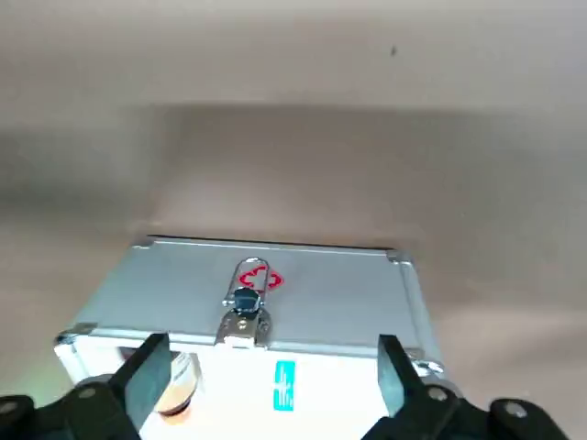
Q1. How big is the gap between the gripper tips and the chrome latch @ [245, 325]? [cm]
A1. ~7.1 centimetres

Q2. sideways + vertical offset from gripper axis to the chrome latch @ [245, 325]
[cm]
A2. left 2.4 centimetres, then down 2.1 centimetres

